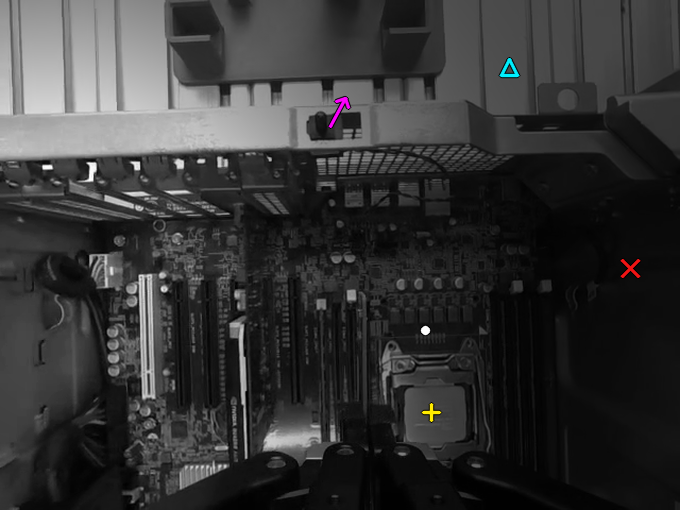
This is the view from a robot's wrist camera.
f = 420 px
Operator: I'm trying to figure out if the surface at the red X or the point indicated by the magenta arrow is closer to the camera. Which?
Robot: surface at the red X
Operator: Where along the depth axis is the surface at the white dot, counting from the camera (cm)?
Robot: 30.3
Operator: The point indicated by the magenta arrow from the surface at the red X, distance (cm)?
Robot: 22.4
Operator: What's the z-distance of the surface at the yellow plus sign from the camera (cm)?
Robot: 29.5
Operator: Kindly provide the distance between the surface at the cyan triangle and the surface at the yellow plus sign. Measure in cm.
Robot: 26.9
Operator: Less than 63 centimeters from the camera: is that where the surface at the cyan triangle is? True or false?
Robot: true
